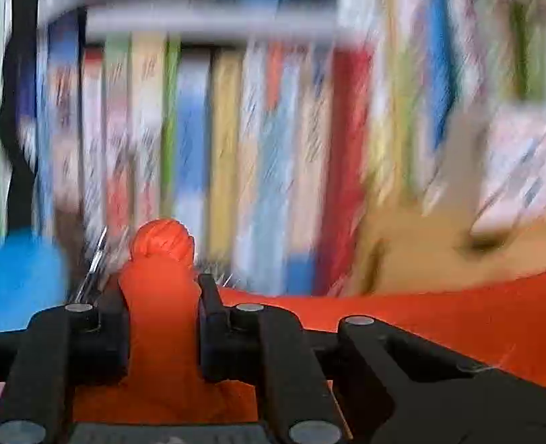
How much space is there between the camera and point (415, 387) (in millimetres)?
78

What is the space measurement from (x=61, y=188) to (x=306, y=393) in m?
0.276

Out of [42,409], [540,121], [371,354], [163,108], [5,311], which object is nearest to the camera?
[42,409]

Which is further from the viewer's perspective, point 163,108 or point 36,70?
point 163,108

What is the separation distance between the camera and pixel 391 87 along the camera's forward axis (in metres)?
0.404

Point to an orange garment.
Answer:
(474, 329)

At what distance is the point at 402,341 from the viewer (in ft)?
0.307

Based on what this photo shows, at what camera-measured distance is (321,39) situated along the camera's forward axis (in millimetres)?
329

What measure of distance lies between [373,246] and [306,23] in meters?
0.173

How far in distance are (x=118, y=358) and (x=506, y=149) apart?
36.6cm

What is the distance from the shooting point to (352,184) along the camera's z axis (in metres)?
0.351

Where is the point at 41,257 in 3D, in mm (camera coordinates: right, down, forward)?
(-142, 25, 291)

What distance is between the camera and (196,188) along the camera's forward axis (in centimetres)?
36.4

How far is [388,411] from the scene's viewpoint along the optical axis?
76mm

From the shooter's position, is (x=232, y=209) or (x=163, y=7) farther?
(x=232, y=209)

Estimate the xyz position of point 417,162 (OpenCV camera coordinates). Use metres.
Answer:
(0.130, -0.050, 0.435)

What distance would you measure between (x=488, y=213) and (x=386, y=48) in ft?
0.519

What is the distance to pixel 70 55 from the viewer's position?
28.3cm
